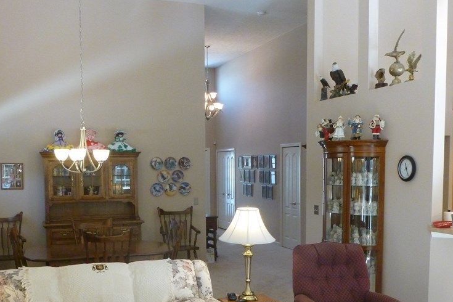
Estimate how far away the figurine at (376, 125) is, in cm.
528.9
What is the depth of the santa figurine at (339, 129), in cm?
587.2
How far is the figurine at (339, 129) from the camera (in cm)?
587.2
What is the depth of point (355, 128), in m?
5.526
